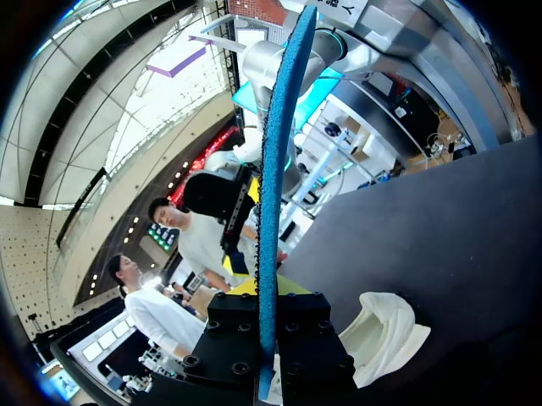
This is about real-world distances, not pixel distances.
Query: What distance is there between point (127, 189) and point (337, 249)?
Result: approx 6.92m
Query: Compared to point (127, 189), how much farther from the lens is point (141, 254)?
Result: by 1.01m
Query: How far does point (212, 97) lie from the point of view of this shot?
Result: 5.42m or so.
